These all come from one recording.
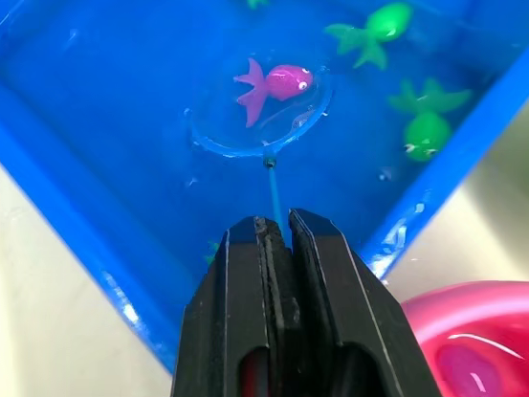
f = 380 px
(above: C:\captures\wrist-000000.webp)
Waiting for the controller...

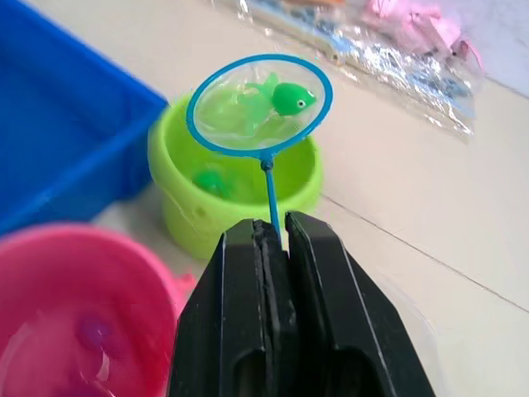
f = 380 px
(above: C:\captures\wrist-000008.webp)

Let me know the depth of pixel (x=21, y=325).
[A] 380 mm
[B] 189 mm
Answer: B
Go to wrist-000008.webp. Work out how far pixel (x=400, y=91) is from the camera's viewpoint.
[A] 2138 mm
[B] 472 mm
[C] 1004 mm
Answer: B
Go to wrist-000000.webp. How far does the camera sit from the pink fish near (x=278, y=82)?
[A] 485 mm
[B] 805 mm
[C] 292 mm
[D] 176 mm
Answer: D
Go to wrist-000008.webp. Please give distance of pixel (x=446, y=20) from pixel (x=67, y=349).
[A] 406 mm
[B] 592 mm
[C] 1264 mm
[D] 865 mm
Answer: B
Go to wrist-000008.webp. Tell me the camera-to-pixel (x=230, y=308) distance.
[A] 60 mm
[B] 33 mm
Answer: A
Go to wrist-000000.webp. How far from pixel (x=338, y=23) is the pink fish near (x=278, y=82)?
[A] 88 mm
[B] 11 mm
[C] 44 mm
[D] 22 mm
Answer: C
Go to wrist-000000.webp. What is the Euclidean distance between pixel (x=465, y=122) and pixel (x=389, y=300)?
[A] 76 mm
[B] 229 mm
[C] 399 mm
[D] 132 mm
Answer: A
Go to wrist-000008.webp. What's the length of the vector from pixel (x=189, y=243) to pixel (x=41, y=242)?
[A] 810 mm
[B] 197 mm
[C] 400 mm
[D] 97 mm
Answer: D
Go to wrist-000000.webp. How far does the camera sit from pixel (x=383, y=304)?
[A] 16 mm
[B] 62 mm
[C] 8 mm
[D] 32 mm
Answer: B
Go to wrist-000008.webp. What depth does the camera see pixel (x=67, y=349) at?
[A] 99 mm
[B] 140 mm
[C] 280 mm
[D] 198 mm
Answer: D
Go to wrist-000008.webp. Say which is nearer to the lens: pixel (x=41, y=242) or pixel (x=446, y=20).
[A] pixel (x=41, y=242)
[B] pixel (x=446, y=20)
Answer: A
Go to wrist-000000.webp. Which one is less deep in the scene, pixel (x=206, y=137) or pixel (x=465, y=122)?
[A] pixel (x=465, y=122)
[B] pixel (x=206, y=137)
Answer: A
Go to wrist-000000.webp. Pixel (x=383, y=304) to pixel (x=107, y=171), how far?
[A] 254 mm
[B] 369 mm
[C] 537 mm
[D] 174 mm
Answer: D
